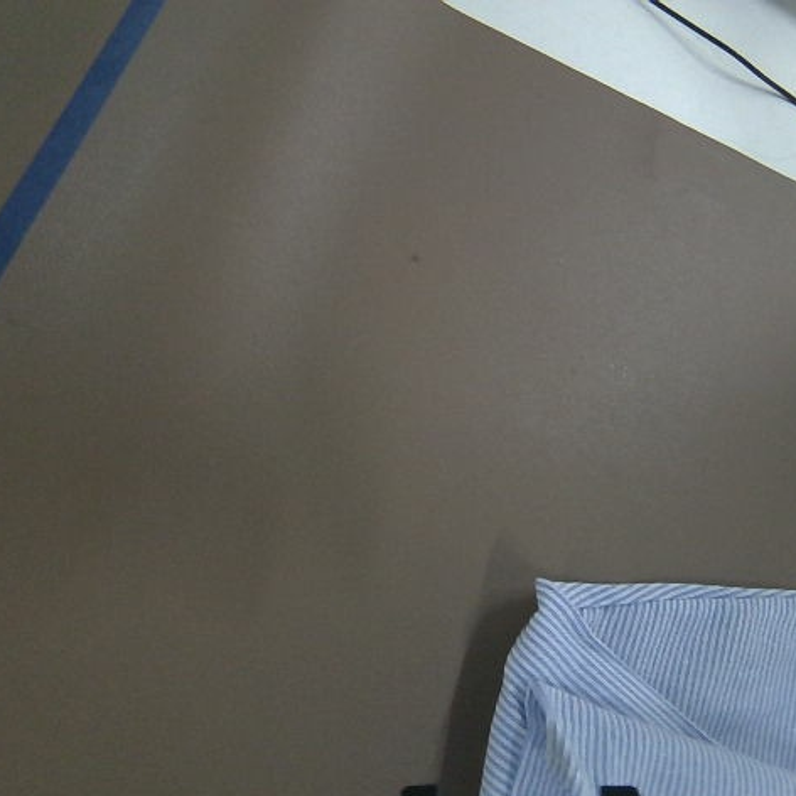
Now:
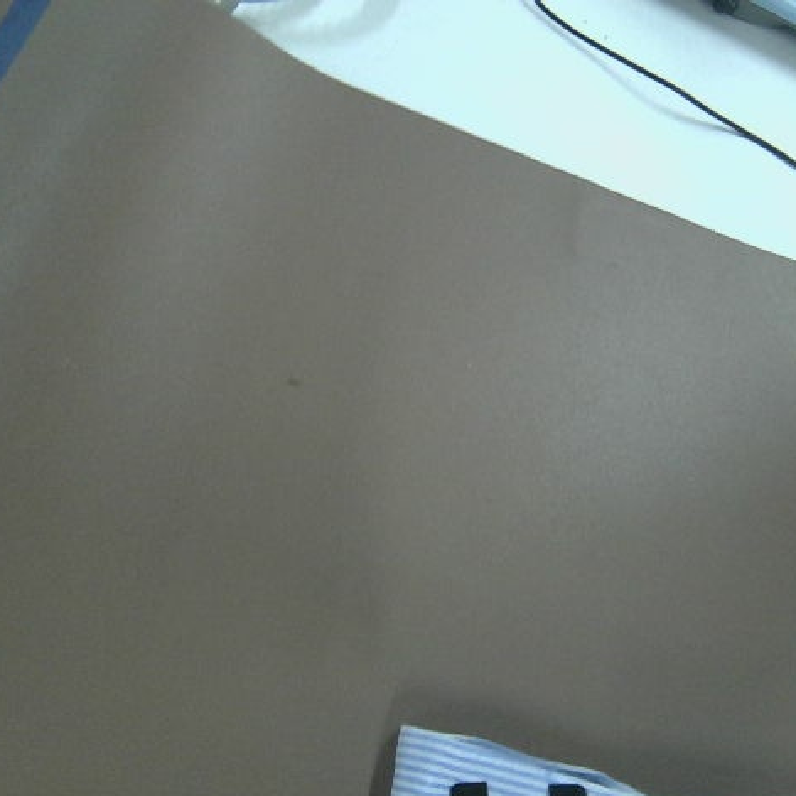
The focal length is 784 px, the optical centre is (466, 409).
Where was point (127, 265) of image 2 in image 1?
[284, 148]
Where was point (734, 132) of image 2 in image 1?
[782, 97]
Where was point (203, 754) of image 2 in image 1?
[346, 545]
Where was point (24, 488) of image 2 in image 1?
[205, 321]
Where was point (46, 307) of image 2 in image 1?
[220, 176]
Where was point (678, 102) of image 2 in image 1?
[733, 64]
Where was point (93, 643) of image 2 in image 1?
[260, 449]
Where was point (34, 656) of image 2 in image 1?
[215, 454]
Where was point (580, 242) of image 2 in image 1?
[658, 166]
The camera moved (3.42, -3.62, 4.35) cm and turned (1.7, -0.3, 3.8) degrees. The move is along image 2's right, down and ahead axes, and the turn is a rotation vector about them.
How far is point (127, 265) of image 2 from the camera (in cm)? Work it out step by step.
Match in image 1: (284, 148)
Lens distortion: small
Without the rotation = (284, 148) rotated by (-1.7, 0.3, -3.8) degrees = (274, 186)
Disparity in x = 274 - 127 = 147 px
Pixels from centre = 274 - 466 = -192 px
Depth = (focal length * move right - pixels from centre * move ahead) / disparity = (784 * 3.42 - (-192) * 4.35) / 147 = (2681.28 - (-835.2)) / 147 = 3516.48 / 147 = 23.9 cm
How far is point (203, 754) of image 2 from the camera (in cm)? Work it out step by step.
Match in image 1: (346, 545)
Lens distortion: small
Without the rotation = (346, 545) rotated by (-1.7, 0.3, -3.8) degrees = (360, 577)
Disparity in y = 577 - 754 = -177 px
Pixels from centre = 577 - 409 = 168 px
Depth = (focal length * move down - pixels from centre * move ahead) / disparity = (784 * (-3.62) - 168 * 4.35) / (-177) = (-2838.08 - 730.8) / (-177) = -3568.88 / (-177) = 20.2 cm
